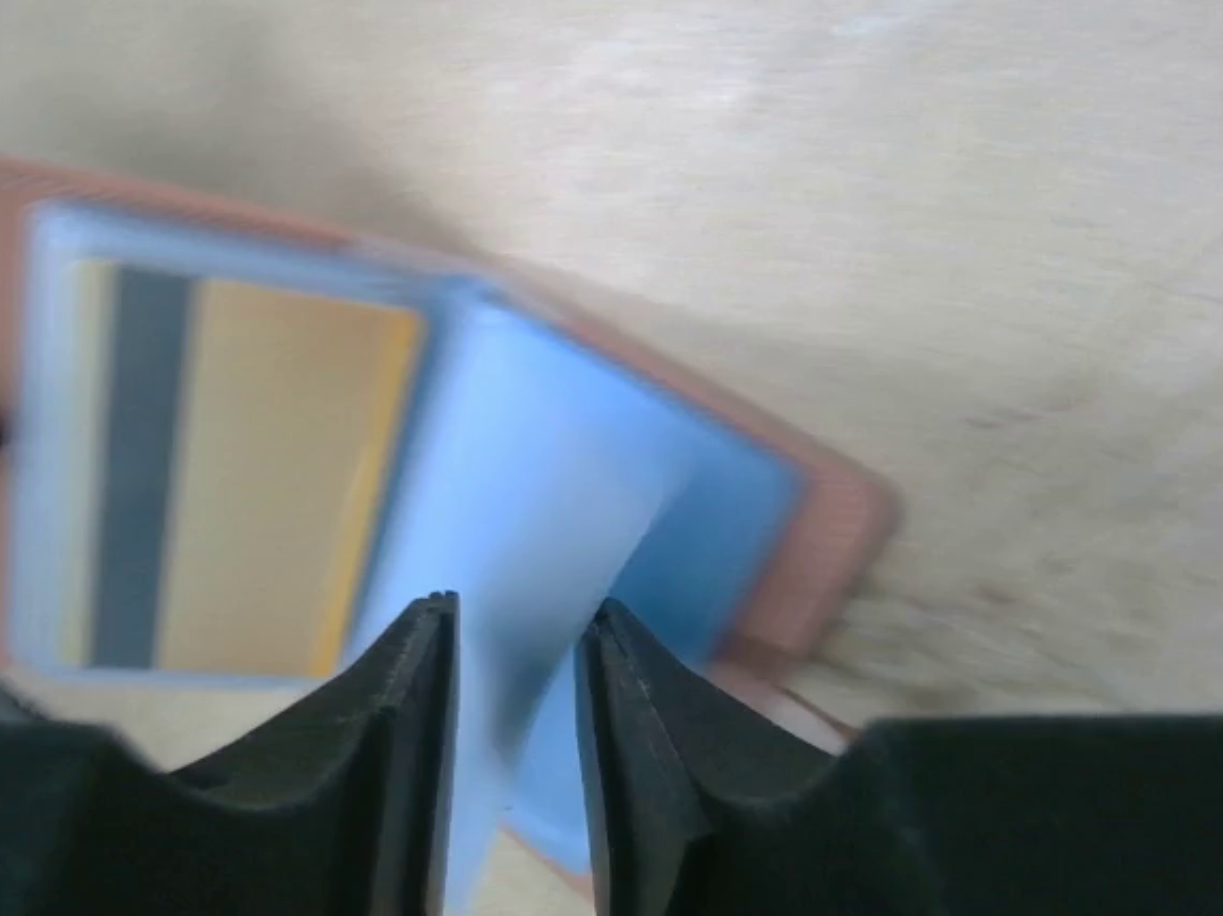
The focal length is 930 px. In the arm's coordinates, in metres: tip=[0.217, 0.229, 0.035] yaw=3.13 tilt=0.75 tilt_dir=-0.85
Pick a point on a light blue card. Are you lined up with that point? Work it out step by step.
Light blue card: at (550, 469)
Where the gripper would land if it went straight down: (558, 554)
Gap right in the picture ≈ -0.002 m
Gap up in the picture ≈ 0.014 m
Picture right, in the arm's axes = (cos(yaw), sin(yaw)) = (cos(3.13), sin(3.13)) = (-1.000, 0.012)
Picture up, in the arm's axes = (-sin(yaw), cos(yaw)) = (-0.012, -1.000)
Move = gap right × picture right + gap up × picture up = -0.002 × (-1.000, 0.012) + 0.014 × (-0.012, -1.000) = (0.002, -0.014) m
Target = tip + move = (0.217, 0.229) + (0.002, -0.014) = (0.219, 0.215) m
Length of the move = √(0.002² + (-0.014)²) = 0.014 m
Lined up (within 0.02 m)? 0.014 < 0.02, so yes
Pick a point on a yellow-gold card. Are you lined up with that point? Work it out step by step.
Yellow-gold card: at (263, 469)
Where the gripper would land if it went straight down: (558, 554)
Gap right in the picture ≈ -0.046 m
Gap up in the picture ≈ 0.013 m
Picture right, in the arm's axes = (cos(yaw), sin(yaw)) = (cos(3.13), sin(3.13)) = (-1.000, 0.012)
Picture up, in the arm's axes = (-sin(yaw), cos(yaw)) = (-0.012, -1.000)
Move = gap right × picture right + gap up × picture up = -0.046 × (-1.000, 0.012) + 0.013 × (-0.012, -1.000) = (0.046, -0.014) m
Target = tip + move = (0.217, 0.229) + (0.046, -0.014) = (0.263, 0.215) m
Length of the move = √(0.046² + (-0.014)²) = 0.048 m
Lined up (within 0.02 m)? 0.048 ≥ 0.02, so no
